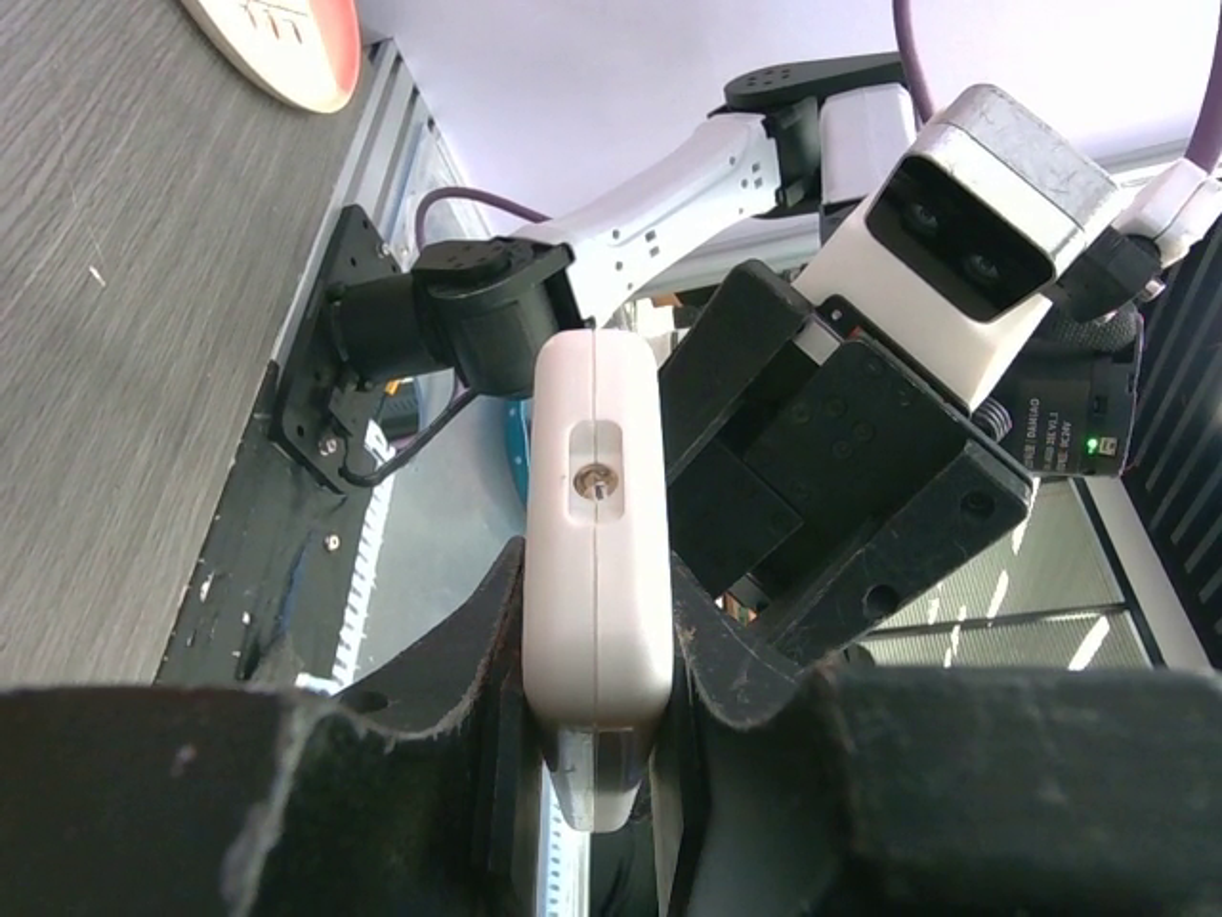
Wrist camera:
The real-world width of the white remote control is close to 0.6 in.
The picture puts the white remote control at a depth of 3.1 in.
